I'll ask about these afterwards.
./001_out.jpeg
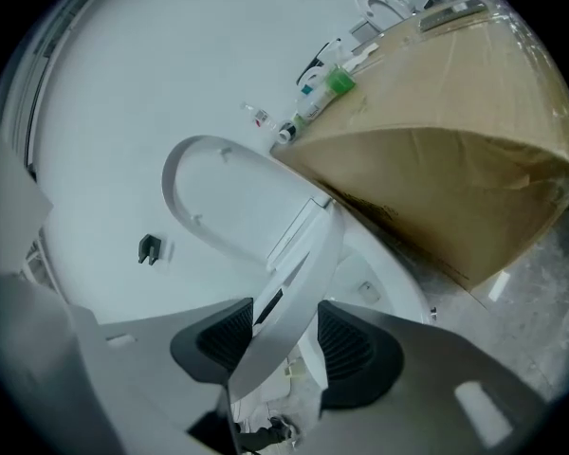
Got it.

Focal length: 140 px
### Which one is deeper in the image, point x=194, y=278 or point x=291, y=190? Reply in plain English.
Point x=194, y=278, I'd say.

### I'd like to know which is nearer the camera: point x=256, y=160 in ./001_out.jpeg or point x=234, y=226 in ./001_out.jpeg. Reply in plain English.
Closer: point x=256, y=160 in ./001_out.jpeg

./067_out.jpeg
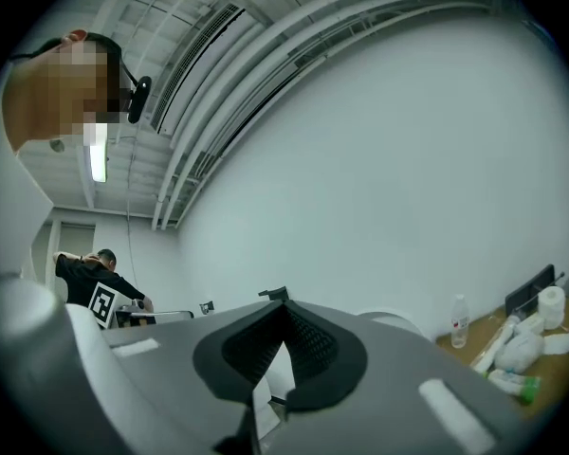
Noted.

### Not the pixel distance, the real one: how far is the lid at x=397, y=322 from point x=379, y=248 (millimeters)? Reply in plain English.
Around 320mm.

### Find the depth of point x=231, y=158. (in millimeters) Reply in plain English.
Roughly 1382mm from the viewpoint.

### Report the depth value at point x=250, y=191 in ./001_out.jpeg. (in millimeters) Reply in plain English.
Roughly 463mm from the viewpoint.

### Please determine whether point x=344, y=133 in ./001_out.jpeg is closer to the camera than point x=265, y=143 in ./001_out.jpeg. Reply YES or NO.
YES.

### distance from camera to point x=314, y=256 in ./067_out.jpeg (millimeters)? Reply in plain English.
Point x=314, y=256 in ./067_out.jpeg sits about 747mm away.

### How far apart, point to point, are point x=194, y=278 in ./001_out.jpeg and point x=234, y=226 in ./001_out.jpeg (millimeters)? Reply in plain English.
roughly 667mm

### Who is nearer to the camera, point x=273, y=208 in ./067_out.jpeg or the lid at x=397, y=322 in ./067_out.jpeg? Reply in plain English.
The lid at x=397, y=322 in ./067_out.jpeg is closer.

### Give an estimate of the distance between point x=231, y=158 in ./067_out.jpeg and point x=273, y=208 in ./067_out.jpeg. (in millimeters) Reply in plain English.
Roughly 867mm.

